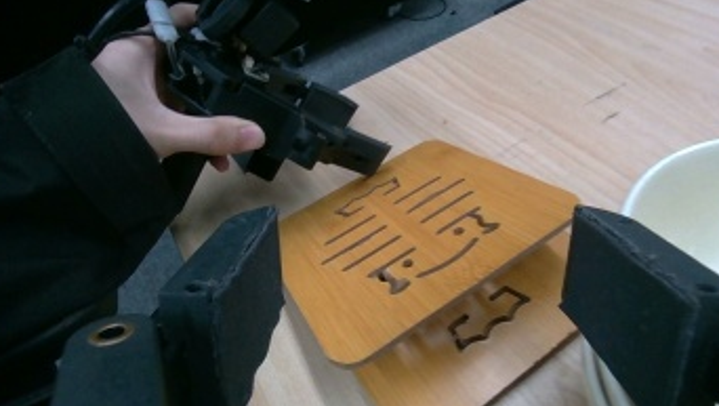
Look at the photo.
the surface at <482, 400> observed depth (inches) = 8.0
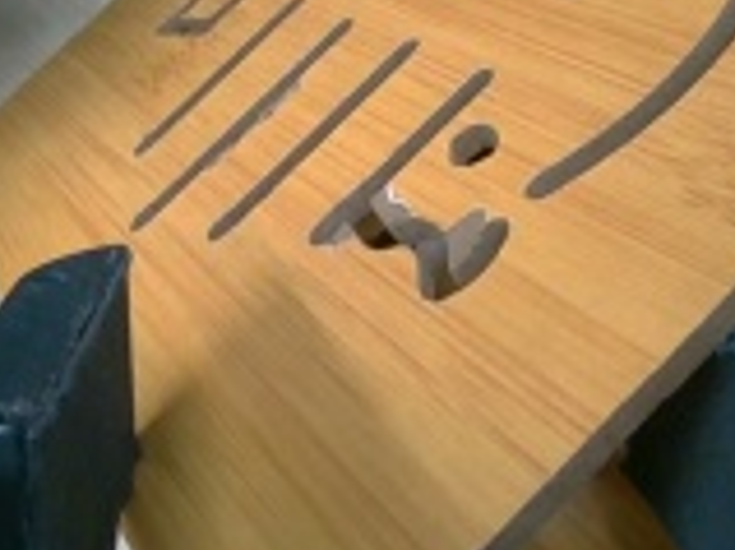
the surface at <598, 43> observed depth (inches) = 4.5
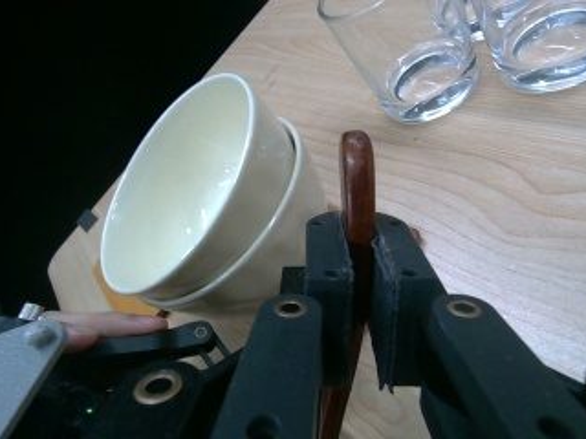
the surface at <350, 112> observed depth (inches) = 11.7
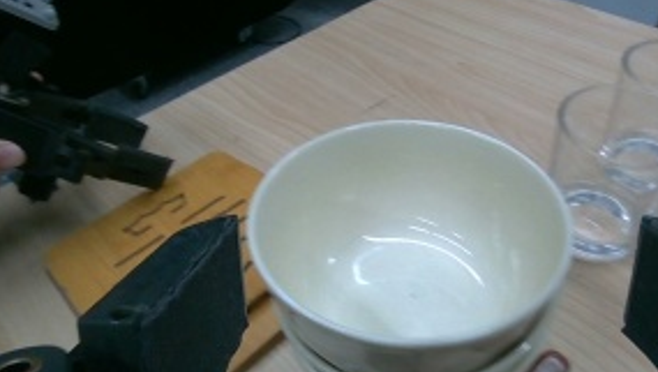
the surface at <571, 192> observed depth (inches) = 10.6
